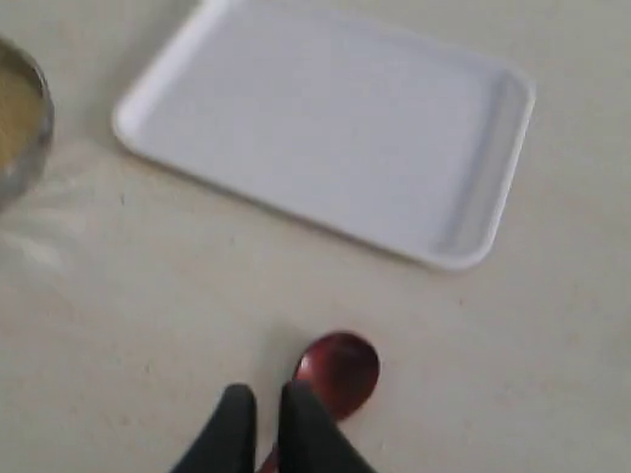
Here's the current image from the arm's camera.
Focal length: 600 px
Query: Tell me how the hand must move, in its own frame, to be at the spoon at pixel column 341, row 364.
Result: 4.2 cm right, 9.2 cm down, 18.7 cm forward
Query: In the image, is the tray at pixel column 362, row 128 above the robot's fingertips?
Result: yes
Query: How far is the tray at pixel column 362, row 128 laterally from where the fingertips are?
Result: 7.1 cm right
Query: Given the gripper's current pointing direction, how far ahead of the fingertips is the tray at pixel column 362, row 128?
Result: 33.7 cm
